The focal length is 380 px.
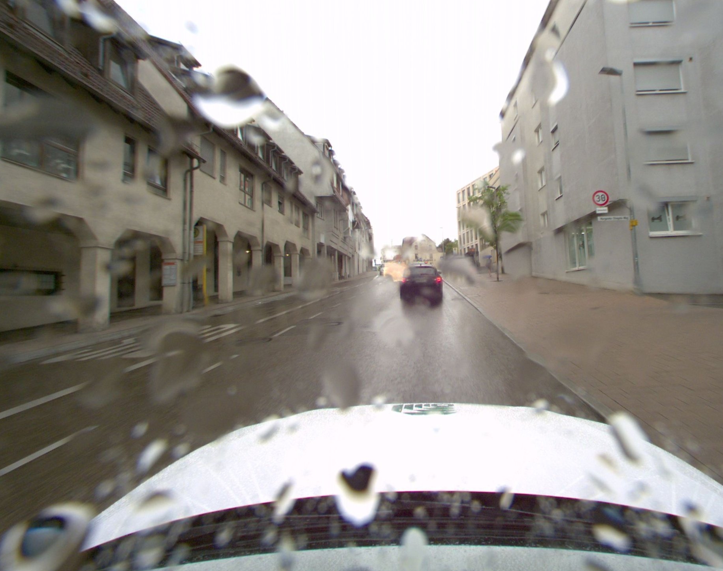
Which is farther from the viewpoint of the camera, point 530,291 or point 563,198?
point 563,198

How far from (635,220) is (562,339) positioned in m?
8.40

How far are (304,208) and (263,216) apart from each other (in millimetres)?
8705

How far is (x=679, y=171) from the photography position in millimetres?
12412

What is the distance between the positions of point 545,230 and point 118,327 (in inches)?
827

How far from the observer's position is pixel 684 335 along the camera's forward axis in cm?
609

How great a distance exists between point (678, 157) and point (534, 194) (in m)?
11.1

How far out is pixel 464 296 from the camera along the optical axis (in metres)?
15.9

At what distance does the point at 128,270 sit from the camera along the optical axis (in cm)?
1693

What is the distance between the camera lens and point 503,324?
8861 mm

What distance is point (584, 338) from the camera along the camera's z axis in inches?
261

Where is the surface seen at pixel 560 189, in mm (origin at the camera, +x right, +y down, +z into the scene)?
(10697, -5047, 18949)

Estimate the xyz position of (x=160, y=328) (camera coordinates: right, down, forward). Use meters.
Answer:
(-5.96, 1.24, 12.85)

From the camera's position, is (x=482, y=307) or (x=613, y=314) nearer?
(x=613, y=314)

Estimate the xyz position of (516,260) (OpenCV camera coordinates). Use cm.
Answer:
(1245, -191, 2896)

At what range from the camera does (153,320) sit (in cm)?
1369

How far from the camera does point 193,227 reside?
16127 mm

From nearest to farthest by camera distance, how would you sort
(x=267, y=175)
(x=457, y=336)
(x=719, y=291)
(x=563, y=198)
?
(x=457, y=336) < (x=719, y=291) < (x=563, y=198) < (x=267, y=175)

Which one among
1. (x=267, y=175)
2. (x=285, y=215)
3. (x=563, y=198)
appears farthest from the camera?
(x=285, y=215)

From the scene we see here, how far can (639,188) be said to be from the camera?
12.6 m

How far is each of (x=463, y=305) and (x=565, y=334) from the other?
6.01 m

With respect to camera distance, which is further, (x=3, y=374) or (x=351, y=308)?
(x=351, y=308)

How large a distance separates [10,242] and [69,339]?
4.30 metres
